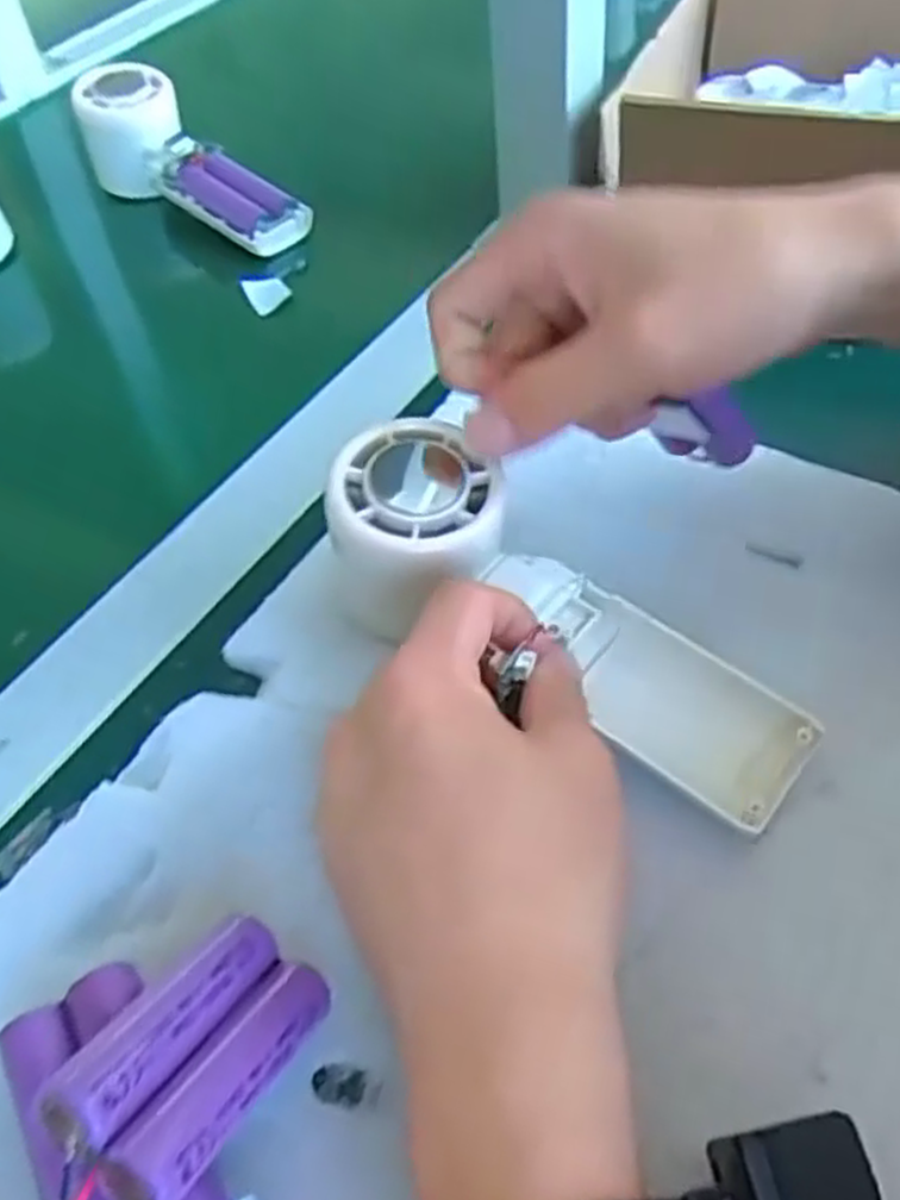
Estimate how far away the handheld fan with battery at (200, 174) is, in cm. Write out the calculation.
Edge pixels: (79, 77), (275, 257)
Actual size ≈ 15.2 cm
Size in pixels = √((275 - 79)² + (257 - 77)²) = 266 px
Focal length ≈ 950 px
Depth = focal length × actual size / size in pixels = 950 × 15.2 / 266 = 54.3 cm
